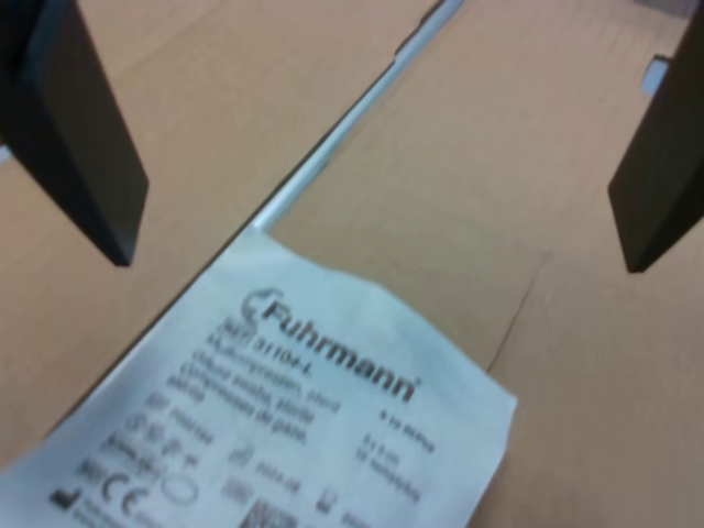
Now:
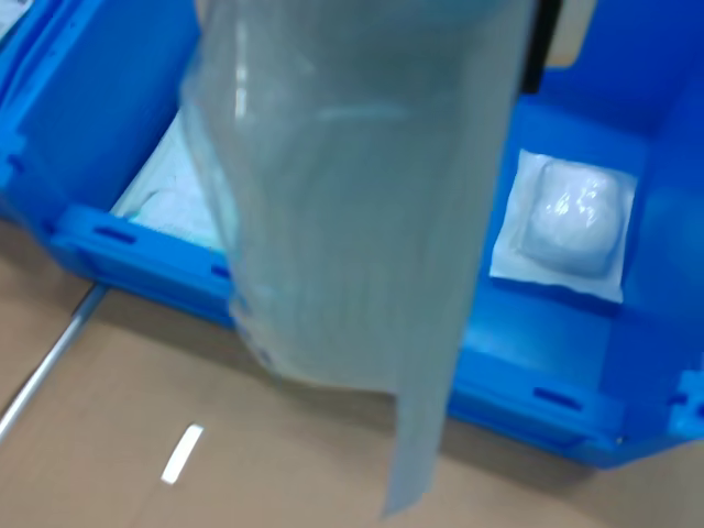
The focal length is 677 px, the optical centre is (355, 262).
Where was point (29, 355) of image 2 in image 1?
out of view
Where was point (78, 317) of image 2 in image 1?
out of view
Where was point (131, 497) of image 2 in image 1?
[604, 102]
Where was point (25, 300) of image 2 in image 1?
out of view
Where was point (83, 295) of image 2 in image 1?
out of view
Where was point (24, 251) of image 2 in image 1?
out of view
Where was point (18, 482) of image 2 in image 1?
[455, 74]
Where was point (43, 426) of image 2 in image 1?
[473, 32]
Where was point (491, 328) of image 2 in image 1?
out of view
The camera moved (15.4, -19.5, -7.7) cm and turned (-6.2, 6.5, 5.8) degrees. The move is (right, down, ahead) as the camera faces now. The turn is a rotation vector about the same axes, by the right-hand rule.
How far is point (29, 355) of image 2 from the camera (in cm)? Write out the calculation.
In image 1: out of view, so can't triangulate
Depth: about 34.4 cm
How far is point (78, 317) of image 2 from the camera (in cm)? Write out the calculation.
In image 1: out of view, so can't triangulate
Depth: about 35.5 cm
